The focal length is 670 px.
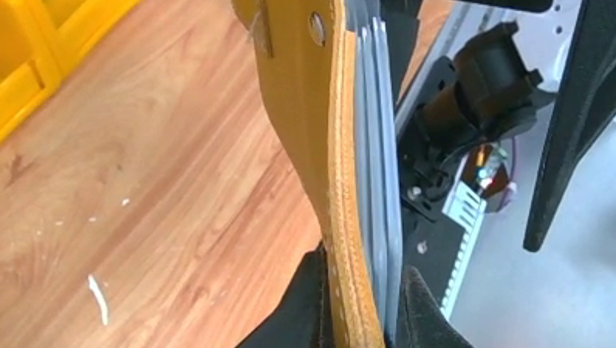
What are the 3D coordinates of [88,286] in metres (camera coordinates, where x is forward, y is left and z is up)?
(0.445, 0.140, -0.073)

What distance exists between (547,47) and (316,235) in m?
0.245

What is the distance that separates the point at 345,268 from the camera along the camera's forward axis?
100 mm

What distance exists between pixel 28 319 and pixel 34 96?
14.0 centimetres

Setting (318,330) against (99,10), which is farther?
(99,10)

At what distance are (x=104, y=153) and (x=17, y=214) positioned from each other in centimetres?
7.3

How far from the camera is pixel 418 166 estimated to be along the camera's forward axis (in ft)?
2.050

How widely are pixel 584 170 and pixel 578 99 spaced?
27.61 inches

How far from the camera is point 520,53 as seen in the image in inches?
21.79

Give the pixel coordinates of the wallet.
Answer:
[302,87]

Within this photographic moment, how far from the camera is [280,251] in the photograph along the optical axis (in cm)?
52.7

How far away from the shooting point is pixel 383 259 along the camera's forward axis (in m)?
0.106

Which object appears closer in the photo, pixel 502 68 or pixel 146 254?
pixel 146 254

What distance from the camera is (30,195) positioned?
450 millimetres

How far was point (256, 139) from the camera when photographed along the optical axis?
0.558 m

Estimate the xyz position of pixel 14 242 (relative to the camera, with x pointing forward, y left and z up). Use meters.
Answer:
(0.434, 0.181, -0.043)

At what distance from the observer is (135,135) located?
505 mm

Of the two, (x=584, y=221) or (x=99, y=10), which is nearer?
(x=99, y=10)
